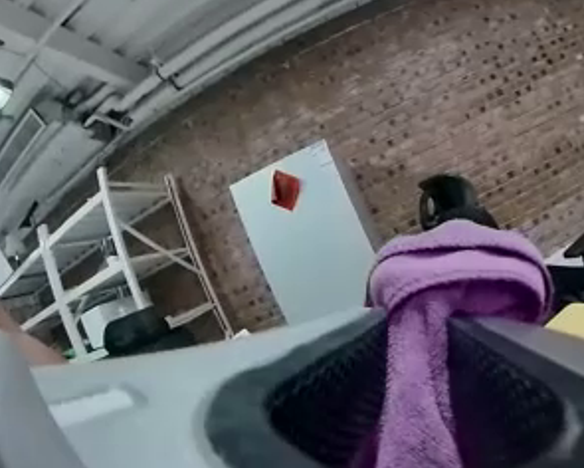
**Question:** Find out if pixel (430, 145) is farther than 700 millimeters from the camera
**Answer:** Yes.

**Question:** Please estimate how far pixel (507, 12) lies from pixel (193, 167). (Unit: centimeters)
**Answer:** About 255.8 centimeters apart.

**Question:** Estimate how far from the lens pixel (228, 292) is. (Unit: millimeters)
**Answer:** Approximately 2334 millimeters.

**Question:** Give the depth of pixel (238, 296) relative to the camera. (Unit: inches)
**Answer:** Somewhere near 90.7 inches.

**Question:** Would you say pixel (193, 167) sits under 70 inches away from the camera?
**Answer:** No.

